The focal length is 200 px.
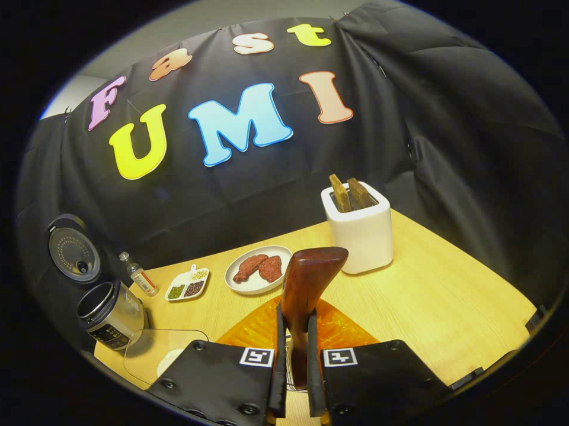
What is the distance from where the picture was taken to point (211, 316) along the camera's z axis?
365 millimetres

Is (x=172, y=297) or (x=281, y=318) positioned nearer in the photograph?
(x=281, y=318)

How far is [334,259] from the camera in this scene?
8.8 cm

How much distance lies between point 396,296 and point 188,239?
30.88 inches

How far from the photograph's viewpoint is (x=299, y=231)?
0.656 metres

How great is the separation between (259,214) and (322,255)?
0.693m

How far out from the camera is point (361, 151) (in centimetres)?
75.8

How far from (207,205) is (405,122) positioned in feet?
3.173

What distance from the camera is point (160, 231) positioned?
70.7 centimetres

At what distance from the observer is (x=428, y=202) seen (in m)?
0.632

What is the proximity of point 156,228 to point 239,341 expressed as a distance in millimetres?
829

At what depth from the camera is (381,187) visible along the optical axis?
803 millimetres

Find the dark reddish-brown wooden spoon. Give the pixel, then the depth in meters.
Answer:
(304, 290), 0.091 meters

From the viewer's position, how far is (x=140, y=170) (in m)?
0.612

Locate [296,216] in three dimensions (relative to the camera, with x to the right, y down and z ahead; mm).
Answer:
(49, 16, 802)

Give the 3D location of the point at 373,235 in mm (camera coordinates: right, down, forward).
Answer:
(161, 46, 315)

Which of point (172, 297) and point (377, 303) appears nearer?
point (377, 303)

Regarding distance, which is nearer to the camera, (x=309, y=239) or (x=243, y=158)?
(x=309, y=239)
